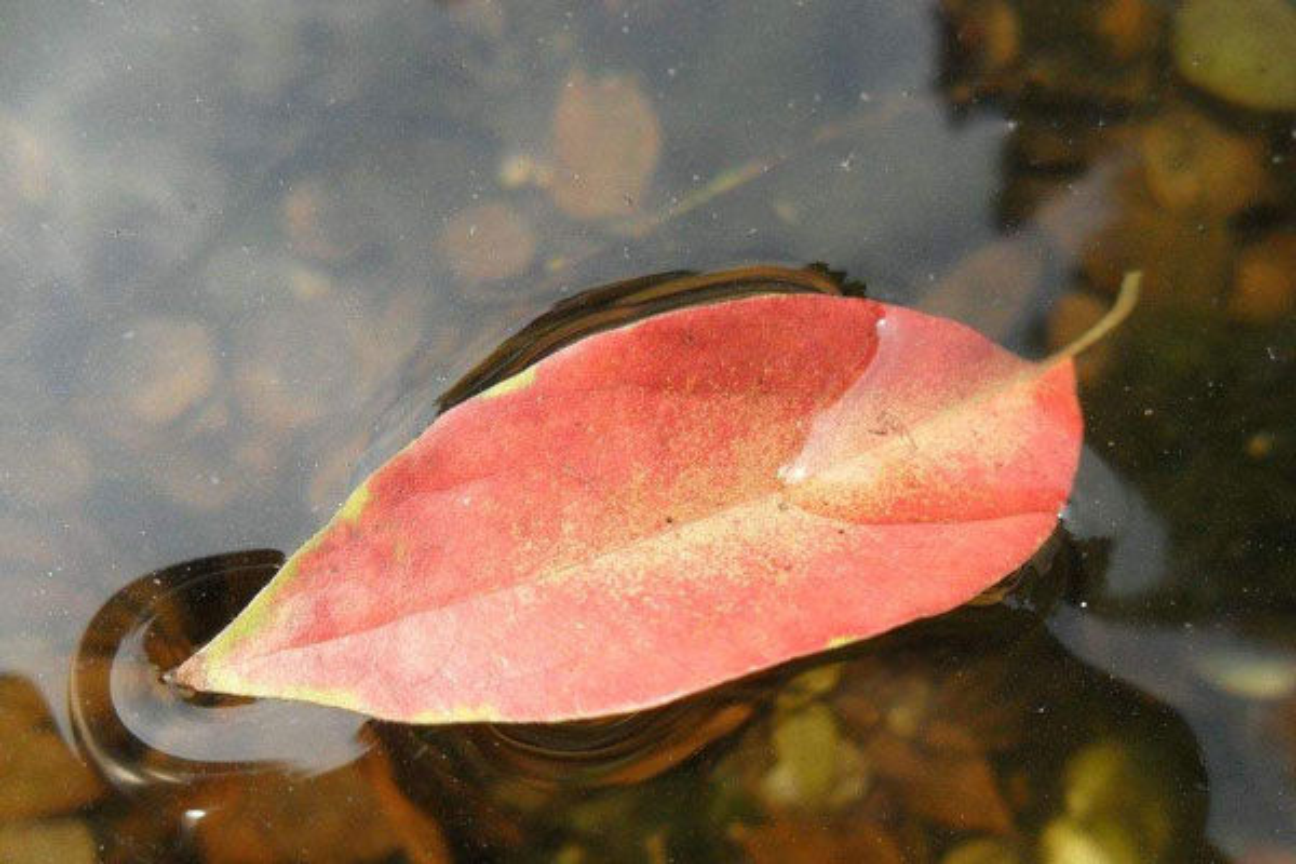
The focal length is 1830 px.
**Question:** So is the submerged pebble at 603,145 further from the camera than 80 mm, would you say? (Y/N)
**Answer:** Y

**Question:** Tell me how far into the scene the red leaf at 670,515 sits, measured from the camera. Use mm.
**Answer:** 154

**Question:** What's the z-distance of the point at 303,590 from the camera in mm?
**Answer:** 154

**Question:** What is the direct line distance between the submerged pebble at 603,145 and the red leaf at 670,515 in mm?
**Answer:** 41

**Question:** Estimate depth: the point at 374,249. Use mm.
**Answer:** 174

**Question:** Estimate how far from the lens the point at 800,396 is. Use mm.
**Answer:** 157

